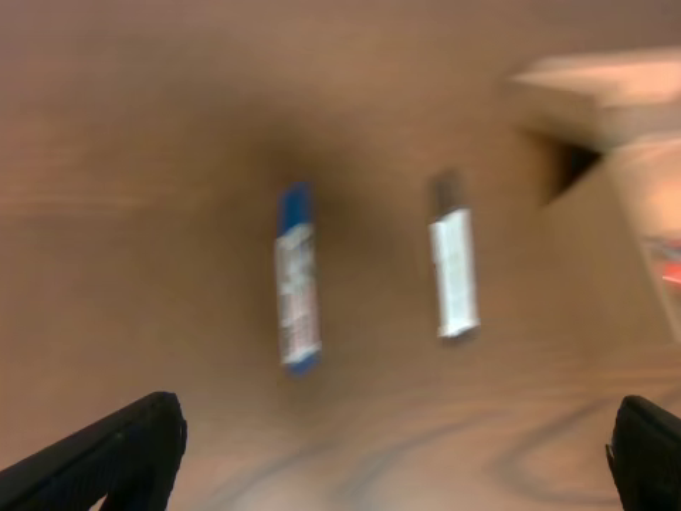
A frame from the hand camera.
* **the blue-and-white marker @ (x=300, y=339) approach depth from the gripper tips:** 0.20 m
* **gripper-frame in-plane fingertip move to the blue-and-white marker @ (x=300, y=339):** left by 0.07 m / down by 0.13 m
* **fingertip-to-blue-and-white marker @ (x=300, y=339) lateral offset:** left by 0.07 m
